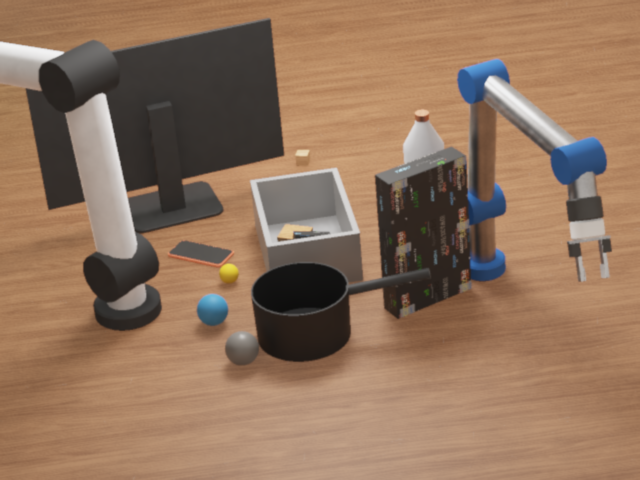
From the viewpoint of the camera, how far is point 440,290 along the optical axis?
3.48m

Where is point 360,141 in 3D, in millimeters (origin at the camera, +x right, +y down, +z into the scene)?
(101, -246, 4148)

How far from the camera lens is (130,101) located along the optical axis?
3760 mm

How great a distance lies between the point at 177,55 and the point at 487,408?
1.13 m

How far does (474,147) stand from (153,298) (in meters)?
0.75

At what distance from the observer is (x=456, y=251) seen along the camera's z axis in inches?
136.33

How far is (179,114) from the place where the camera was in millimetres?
3816

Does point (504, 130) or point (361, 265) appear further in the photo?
point (504, 130)

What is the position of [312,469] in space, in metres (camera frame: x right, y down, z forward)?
(-0.014, 0.422, 3.054)

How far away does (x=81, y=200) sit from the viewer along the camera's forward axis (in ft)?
12.59

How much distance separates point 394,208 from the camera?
10.901 feet

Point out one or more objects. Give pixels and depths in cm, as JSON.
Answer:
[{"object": "monitor", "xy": [175, 122], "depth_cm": 382.3}, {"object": "phone", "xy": [201, 253], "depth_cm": 372.8}]

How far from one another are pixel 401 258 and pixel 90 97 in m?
0.71

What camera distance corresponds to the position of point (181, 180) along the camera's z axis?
3.87 m

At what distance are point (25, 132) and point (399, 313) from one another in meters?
1.36

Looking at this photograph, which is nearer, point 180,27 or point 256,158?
point 256,158

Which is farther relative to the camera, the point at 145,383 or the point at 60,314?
the point at 60,314

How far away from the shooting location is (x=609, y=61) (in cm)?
442.9
